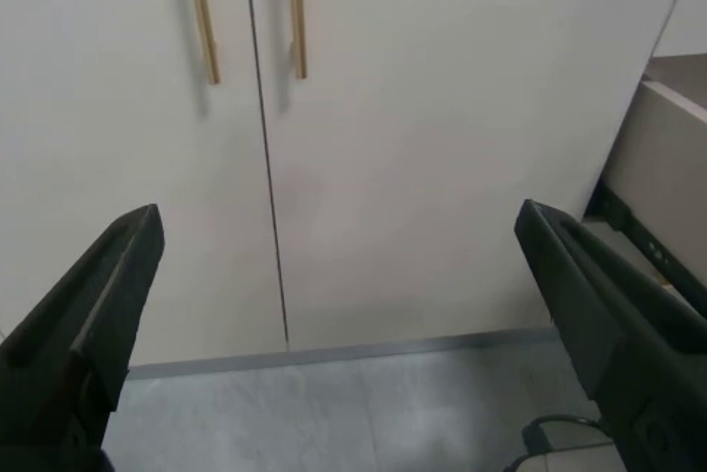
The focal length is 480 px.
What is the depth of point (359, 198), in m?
0.57
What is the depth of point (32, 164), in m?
0.50
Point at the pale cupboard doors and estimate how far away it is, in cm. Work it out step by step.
Pixel: (428, 191)
Opposite edges: (272, 159), (603, 159)
Apparent span = 603 − 272 = 331 px
Physical span ≈ 39.6 cm
Distance = focal length × physical span ÷ apparent span = 480 × 39.6 ÷ 331 = 57.4 cm
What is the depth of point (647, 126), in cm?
52.5
